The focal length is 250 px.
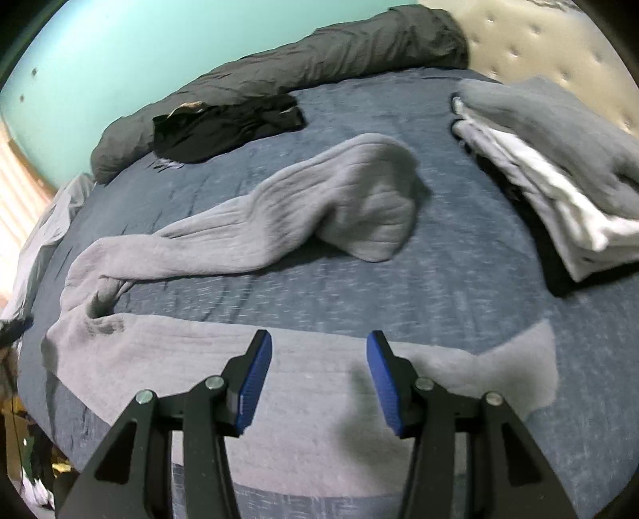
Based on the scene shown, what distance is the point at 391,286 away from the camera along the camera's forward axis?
24.1 centimetres

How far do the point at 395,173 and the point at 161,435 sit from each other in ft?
0.879

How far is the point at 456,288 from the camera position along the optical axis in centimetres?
21.3

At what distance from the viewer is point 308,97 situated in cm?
63.1

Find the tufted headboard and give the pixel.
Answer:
(559, 51)

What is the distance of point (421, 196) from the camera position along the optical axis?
293 mm

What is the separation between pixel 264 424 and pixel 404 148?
0.301 meters

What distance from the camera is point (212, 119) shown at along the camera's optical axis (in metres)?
0.640

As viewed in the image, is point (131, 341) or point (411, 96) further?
point (411, 96)

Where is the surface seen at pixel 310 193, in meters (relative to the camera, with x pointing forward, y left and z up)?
(0.232, 0.008, 0.078)

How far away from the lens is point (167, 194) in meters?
0.507

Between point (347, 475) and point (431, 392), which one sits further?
point (347, 475)

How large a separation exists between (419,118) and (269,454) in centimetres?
60.3

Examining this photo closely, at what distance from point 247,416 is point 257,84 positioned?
0.947 m

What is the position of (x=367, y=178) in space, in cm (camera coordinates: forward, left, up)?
(21.7, -4.6, 9.0)

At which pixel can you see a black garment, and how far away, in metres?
(223, 127), 0.574 metres

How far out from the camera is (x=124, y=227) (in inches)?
19.44

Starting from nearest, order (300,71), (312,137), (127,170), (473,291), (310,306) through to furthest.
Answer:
(473,291), (310,306), (312,137), (300,71), (127,170)

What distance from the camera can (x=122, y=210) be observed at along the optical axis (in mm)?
564
